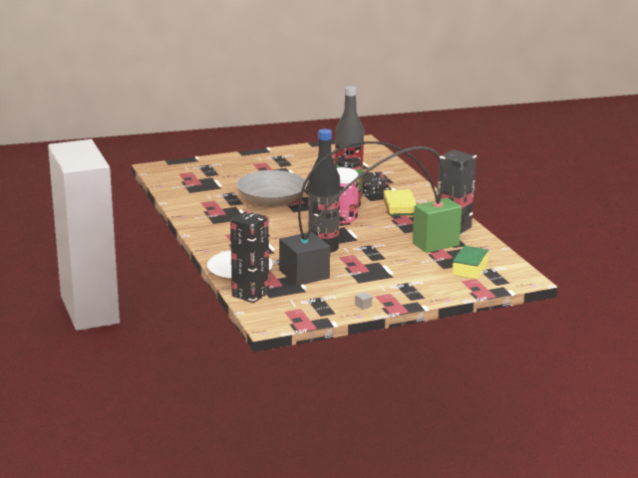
* **the box at (249, 256) depth:** 2.78 metres
* **the bowl at (271, 187) depth:** 3.41 metres
* **the sponge at (399, 202) depth:** 3.29 metres
* **the point at (413, 111) depth:** 6.61 metres
* **the point at (58, 152) depth:** 4.35 metres
* **the point at (349, 174) depth:** 3.20 metres
* **depth order the point at (471, 180) vs the point at (6, 332) - farther:** the point at (6, 332)
